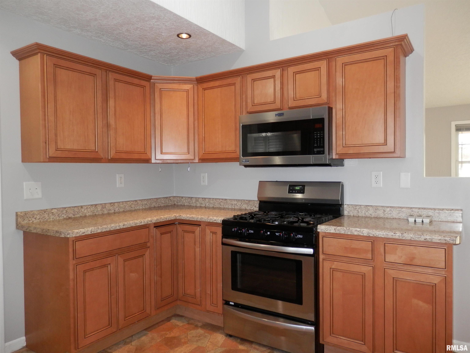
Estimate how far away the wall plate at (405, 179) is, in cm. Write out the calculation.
Edges: (404, 172), (404, 187)
Actual span ≈ 11.3 cm
Apparent span = 187 - 172 = 15 px
Focal length ≈ 340 px
Distance = focal length · actual span / apparent span = 340 · 11.3 / 15 = 256.1 cm
